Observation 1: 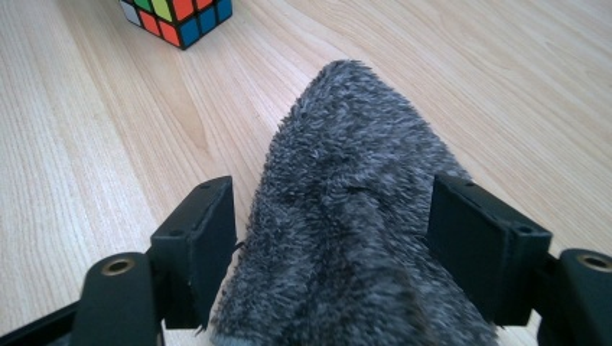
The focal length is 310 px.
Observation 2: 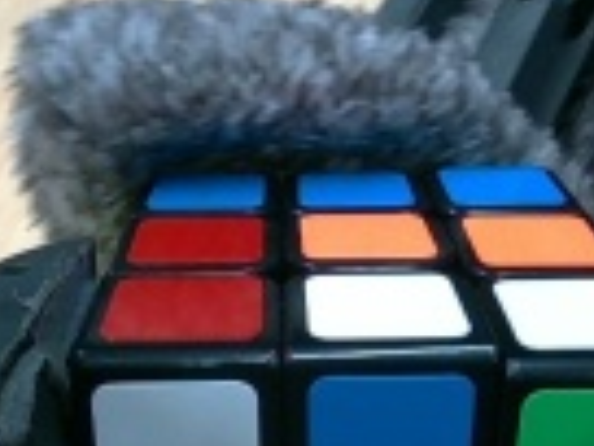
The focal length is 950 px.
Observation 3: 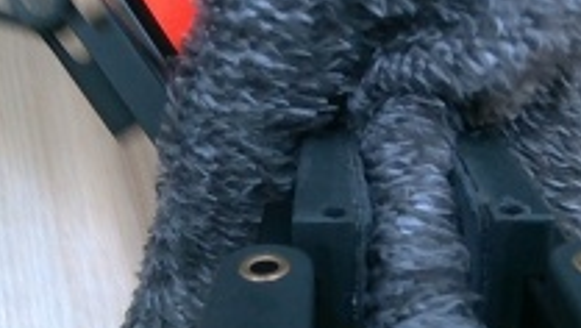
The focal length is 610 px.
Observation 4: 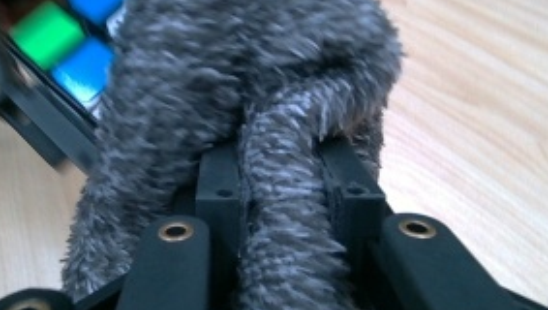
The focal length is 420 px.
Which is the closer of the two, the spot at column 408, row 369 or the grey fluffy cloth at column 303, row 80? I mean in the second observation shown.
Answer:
spot at column 408, row 369
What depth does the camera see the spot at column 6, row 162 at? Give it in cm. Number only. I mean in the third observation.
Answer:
23.4
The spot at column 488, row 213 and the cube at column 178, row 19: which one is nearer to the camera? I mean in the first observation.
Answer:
spot at column 488, row 213
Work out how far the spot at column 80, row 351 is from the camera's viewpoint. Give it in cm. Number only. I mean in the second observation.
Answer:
8.2
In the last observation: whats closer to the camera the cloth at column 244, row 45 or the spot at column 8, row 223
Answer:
cloth at column 244, row 45
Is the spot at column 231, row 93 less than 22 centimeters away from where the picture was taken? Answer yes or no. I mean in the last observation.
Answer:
Yes
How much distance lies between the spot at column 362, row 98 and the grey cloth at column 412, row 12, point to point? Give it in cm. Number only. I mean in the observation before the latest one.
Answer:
1.6
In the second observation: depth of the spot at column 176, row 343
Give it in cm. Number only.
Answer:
8.2
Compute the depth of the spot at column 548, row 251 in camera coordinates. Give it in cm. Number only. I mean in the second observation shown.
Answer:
9.9
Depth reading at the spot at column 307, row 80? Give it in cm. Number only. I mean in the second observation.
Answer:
12.2
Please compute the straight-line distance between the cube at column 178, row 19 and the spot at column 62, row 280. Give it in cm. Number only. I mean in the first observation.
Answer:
16.0
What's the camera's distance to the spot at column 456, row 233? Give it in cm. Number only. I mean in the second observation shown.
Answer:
10.2
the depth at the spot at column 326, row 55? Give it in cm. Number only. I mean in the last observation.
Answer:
8.9
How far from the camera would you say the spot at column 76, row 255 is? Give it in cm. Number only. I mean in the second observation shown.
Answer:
10.1
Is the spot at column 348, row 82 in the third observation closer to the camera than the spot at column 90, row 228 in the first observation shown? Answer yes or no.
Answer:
Yes
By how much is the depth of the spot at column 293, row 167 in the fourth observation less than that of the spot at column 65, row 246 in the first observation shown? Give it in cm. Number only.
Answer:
6.2
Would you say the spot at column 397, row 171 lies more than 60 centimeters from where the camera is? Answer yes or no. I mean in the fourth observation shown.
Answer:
No
